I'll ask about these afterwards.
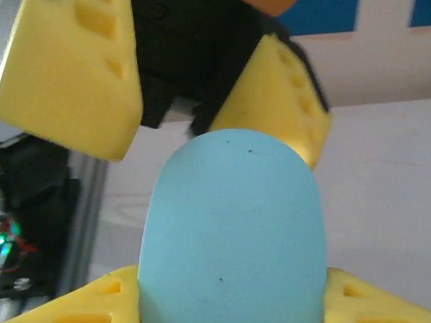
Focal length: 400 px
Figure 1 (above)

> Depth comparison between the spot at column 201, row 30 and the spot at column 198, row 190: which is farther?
spot at column 201, row 30
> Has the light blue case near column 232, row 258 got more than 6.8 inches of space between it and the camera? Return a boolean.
False
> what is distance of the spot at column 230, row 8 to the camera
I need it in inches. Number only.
6.4
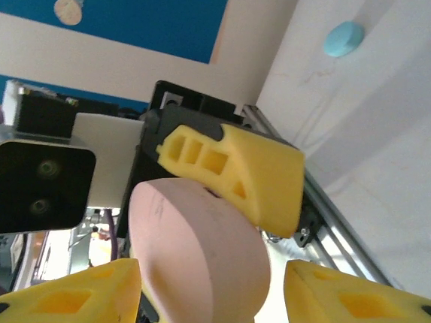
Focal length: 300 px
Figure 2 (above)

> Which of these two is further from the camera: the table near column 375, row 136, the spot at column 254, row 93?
spot at column 254, row 93
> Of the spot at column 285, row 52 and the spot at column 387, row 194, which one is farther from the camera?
spot at column 285, row 52
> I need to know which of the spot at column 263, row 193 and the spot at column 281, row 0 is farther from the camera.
spot at column 281, row 0
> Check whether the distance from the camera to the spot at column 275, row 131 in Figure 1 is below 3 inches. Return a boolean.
False
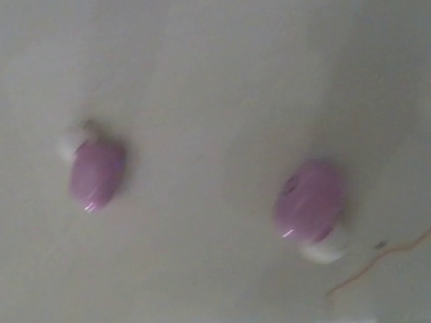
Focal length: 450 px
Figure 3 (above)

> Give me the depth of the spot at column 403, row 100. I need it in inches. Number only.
4.6
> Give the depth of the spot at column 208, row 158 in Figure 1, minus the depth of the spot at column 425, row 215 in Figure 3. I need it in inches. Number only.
-1.1
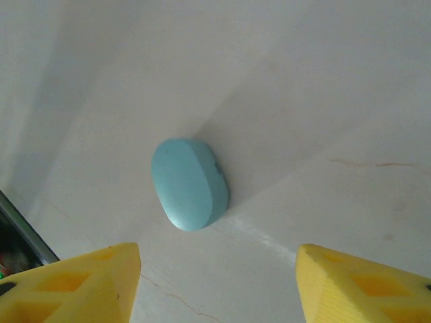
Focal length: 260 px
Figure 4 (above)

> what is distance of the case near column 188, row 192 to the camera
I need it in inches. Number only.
6.2
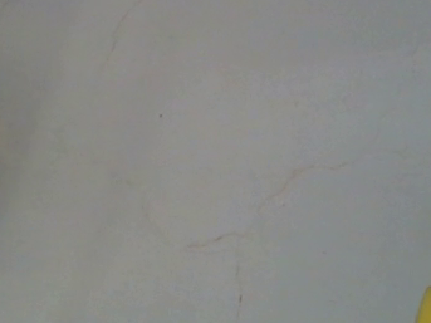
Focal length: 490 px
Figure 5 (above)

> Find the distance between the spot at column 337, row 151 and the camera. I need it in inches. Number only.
9.7
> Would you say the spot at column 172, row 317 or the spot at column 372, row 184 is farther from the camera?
spot at column 172, row 317
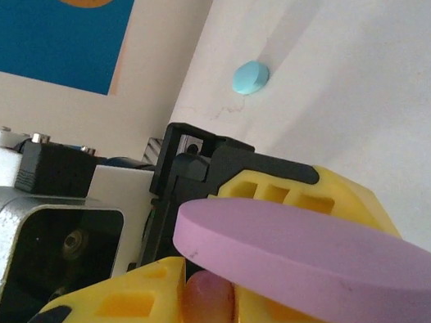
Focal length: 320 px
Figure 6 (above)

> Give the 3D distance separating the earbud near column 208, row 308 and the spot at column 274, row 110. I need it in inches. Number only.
15.9
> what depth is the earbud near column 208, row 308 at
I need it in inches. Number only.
3.1
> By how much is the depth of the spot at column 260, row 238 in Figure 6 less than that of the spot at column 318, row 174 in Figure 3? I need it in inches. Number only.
2.2
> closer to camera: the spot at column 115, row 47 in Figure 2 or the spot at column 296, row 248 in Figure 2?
spot at column 296, row 248 in Figure 2
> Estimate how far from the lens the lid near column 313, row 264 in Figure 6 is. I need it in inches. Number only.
2.2
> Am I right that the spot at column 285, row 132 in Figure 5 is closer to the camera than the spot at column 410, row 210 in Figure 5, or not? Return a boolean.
False
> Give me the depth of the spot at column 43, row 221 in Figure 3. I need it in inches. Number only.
6.2
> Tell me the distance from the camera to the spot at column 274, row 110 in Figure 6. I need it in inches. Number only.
18.0
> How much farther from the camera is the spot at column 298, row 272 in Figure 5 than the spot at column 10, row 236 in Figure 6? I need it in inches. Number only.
7.0
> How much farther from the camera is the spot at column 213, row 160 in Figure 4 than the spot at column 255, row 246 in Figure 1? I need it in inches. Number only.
3.3
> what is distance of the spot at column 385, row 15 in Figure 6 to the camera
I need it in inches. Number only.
13.6
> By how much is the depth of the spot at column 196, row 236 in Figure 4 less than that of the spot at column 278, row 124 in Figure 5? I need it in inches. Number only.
3.1
